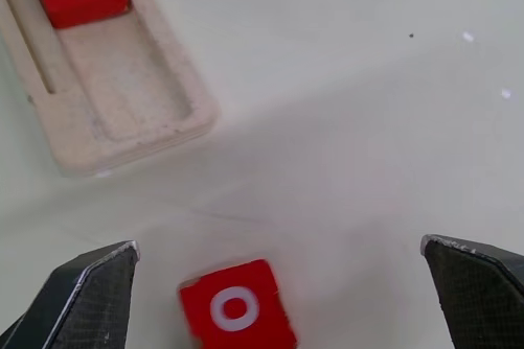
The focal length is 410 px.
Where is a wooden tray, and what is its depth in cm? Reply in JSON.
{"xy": [115, 92], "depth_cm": 15.8}
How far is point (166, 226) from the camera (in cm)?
14.2
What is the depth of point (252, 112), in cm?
16.4
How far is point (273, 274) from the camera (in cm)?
13.8
